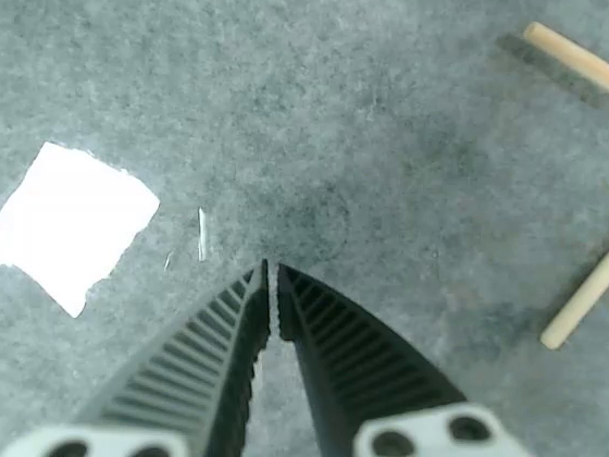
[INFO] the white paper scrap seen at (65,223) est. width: 1.3 in
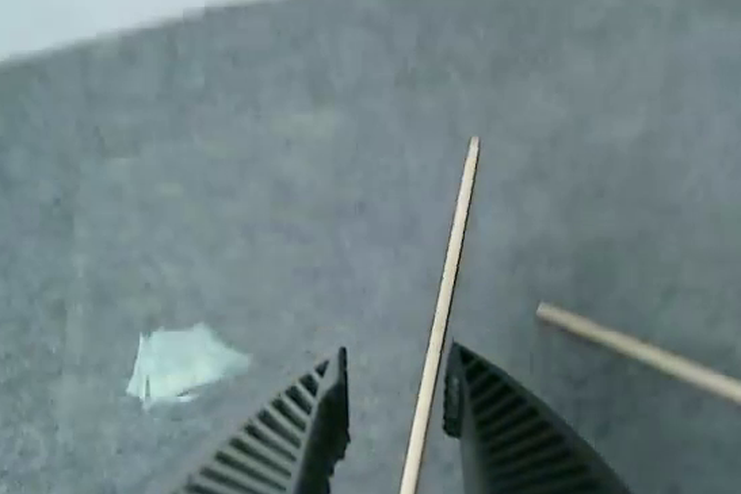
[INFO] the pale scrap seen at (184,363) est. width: 1.4 in
